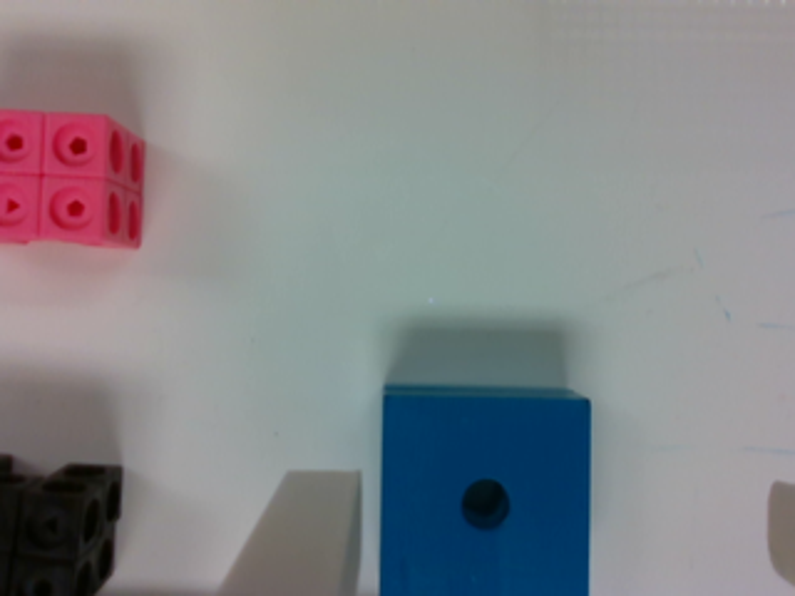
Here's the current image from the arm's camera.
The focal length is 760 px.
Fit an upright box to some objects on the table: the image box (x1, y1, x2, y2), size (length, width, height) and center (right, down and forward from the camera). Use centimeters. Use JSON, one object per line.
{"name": "black cube block", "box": [17, 479, 104, 561], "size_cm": [2.1, 2.0, 3.6], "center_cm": [-10.2, 6.8, 24.6]}
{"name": "pink cube block", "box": [40, 176, 142, 248], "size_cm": [2.1, 1.9, 3.5], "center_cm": [-9.7, -2.6, 24.8]}
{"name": "pink cube block", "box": [42, 114, 129, 186], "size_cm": [2.1, 1.9, 3.5], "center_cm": [-9.6, -4.5, 24.8]}
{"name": "black cube block", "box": [50, 464, 124, 522], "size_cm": [2.5, 1.4, 1.7], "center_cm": [-10.0, 6.2, 25.5]}

